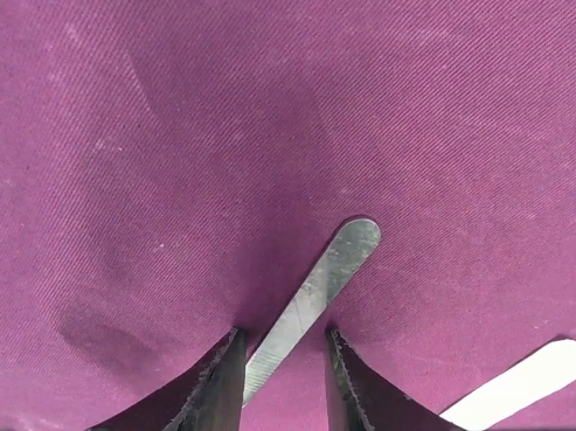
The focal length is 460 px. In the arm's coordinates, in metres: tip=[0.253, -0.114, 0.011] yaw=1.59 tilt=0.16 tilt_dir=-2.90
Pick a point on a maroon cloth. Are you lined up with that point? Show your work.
Maroon cloth: pixel (154, 144)
Spot straight below the gripper: (286, 334)
Error right in the picture ≈ -0.028 m
Error up in the picture ≈ 0.068 m
Picture right, in the arm's axes = (cos(yaw), sin(yaw)) = (cos(1.59), sin(1.59)) = (-0.019, 1.000)
Picture up, in the arm's axes = (-sin(yaw), cos(yaw)) = (-1.000, -0.019)
Move = error right × picture right + error up × picture up = -0.028 × (-0.019, 1.000) + 0.068 × (-1.000, -0.019) = (-0.067, -0.029) m
Goal = tip + move = (0.253, -0.114) + (-0.067, -0.029) = (0.186, -0.143) m
Distance to move = √((-0.067)² + (-0.029)²) = 0.073 m
Lined up (within 0.02 m)? 0.073 ≥ 0.02, so no
